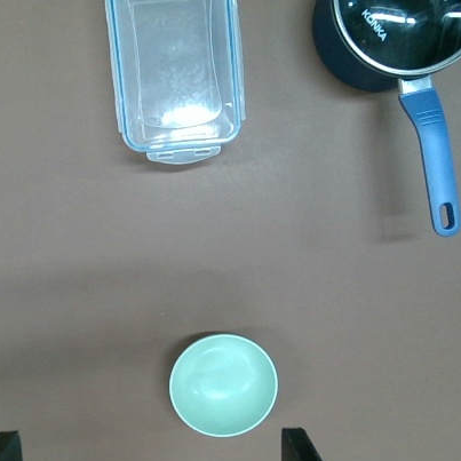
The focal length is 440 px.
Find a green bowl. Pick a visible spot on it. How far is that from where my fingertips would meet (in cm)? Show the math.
Where the fingertips would meet: at (152, 437), depth ≈ 16.4 cm
Green bowl: at (222, 386), depth ≈ 59.5 cm
Ahead = object depth − fingertip depth = 59.5 − 16.4 = 43.1 cm
Right of the fingertips ≈ 6.6 cm
Down from the fingertips ≈ 8.8 cm
Total distance = √(ahead² + right² + down²) = √(43.1² + 6.6² + 8.8²) = 44.5 cm
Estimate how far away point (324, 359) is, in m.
0.598
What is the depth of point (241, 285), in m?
0.581
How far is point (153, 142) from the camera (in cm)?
48.7
